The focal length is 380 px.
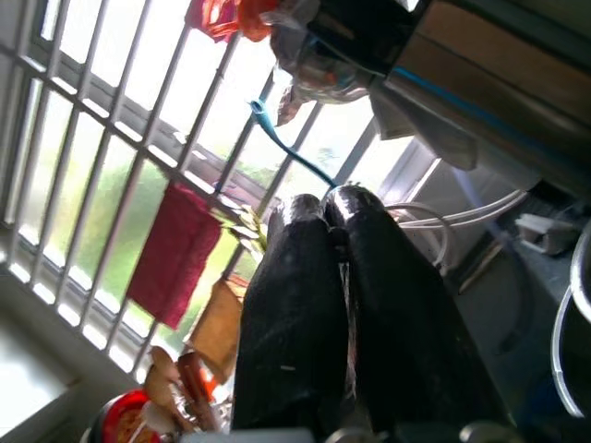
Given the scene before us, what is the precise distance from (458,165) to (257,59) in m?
0.43

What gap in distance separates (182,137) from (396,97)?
0.50 m

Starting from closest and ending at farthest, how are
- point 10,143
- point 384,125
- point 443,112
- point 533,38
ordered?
1. point 533,38
2. point 443,112
3. point 384,125
4. point 10,143

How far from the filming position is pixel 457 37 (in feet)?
0.99

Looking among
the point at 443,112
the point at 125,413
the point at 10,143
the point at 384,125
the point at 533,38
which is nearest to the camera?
the point at 533,38

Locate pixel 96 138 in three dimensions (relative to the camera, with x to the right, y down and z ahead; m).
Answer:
(-0.451, -0.181, 0.844)

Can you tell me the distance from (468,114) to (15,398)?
3.745 ft

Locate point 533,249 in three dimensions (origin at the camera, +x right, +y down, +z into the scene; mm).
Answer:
(241, 32, 365)

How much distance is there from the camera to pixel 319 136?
0.67m

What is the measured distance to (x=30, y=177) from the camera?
925mm

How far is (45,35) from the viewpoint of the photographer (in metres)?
0.83

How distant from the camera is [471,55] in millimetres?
300

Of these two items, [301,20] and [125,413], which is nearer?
[301,20]

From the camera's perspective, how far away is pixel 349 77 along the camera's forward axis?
1.368ft

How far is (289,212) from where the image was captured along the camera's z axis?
7.9cm

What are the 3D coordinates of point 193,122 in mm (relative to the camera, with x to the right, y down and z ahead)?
(-208, -199, 770)

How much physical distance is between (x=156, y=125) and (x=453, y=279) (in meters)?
0.64

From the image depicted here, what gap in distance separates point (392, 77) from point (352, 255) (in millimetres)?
321

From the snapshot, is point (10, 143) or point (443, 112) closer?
point (443, 112)

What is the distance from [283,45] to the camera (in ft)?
1.45

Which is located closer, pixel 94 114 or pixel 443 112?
pixel 443 112

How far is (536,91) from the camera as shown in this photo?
0.29 m

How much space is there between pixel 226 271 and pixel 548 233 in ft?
1.95
